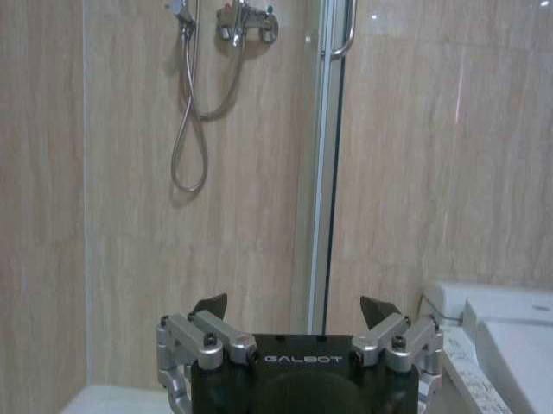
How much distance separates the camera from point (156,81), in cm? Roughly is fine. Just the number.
97
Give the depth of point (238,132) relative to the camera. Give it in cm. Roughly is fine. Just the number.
98
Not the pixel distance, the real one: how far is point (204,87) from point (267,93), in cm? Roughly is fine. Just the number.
22
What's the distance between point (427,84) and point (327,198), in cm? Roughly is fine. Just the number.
62
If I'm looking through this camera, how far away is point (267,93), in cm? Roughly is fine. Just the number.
97
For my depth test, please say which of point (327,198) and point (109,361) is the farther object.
point (109,361)
